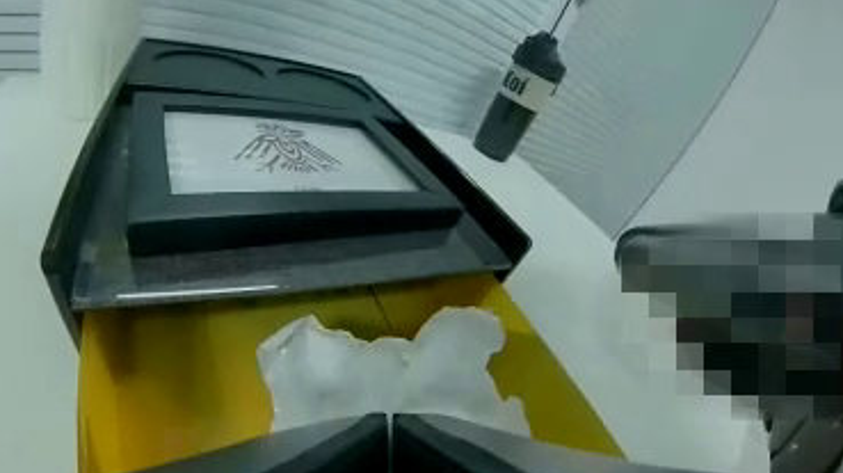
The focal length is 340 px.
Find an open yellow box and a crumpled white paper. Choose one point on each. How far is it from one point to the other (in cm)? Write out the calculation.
Open yellow box: at (149, 401), depth ~ 11.5 cm
Crumpled white paper: at (384, 357), depth ~ 12.3 cm
Gap in the image plane ~ 9.6 cm
Depth gap = 12.3 - 11.5 = 0.8 cm
Total distance = sqrt(gap in the image plane**2 + depth gap**2) = sqrt(9.6**2 + 0.8**2) = 9.6 cm
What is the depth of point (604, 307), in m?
0.33
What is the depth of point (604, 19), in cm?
55.0
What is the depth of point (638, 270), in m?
0.14
